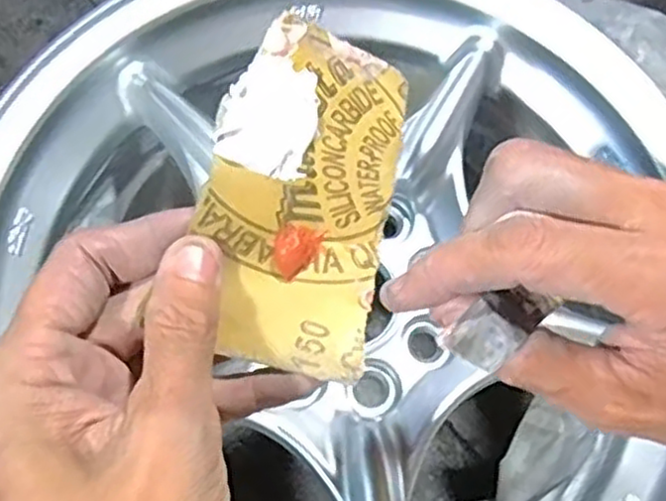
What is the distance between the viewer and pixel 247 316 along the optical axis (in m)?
0.234

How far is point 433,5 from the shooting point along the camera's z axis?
0.428m

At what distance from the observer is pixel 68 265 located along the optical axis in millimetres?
206

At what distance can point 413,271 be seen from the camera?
0.738 feet

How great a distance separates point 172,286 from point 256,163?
0.152 ft

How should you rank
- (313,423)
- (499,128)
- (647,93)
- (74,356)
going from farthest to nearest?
1. (499,128)
2. (647,93)
3. (313,423)
4. (74,356)

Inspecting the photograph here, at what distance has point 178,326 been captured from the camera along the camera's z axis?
20.4 centimetres

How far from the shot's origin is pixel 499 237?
0.206m

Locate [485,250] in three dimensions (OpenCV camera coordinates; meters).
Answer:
(0.044, 0.000, 0.207)

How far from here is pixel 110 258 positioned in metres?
0.214

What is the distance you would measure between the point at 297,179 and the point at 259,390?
0.069 m

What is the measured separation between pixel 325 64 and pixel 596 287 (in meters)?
0.113

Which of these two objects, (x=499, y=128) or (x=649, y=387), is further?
(x=499, y=128)

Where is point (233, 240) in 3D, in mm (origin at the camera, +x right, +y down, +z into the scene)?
(-32, -3, 231)

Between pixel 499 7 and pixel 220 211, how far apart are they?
271 millimetres

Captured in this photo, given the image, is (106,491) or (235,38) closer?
(106,491)

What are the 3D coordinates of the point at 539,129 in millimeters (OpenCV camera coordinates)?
(128, -75, 446)

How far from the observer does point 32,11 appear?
0.785 meters

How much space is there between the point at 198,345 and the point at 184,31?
28.0 centimetres

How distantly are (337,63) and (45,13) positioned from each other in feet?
2.152

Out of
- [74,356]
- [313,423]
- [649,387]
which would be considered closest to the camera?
[74,356]

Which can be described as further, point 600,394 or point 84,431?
point 600,394

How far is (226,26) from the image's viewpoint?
1.434 feet
